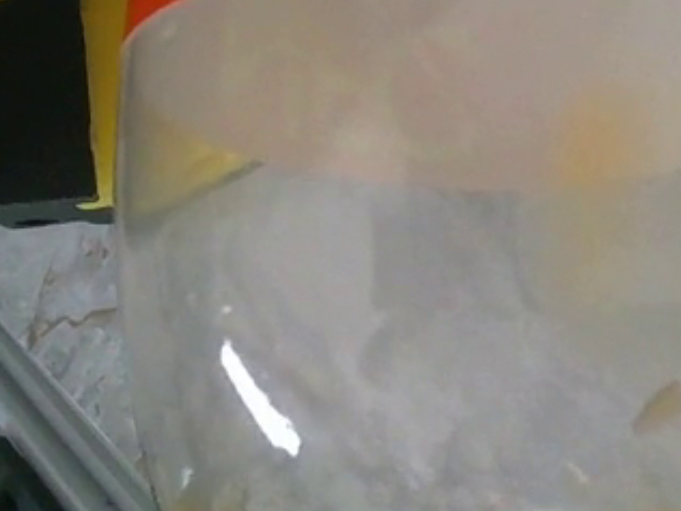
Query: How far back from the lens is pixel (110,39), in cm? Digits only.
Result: 10.6
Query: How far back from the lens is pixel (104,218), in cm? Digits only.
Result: 11.7
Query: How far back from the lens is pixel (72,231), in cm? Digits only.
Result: 44.5
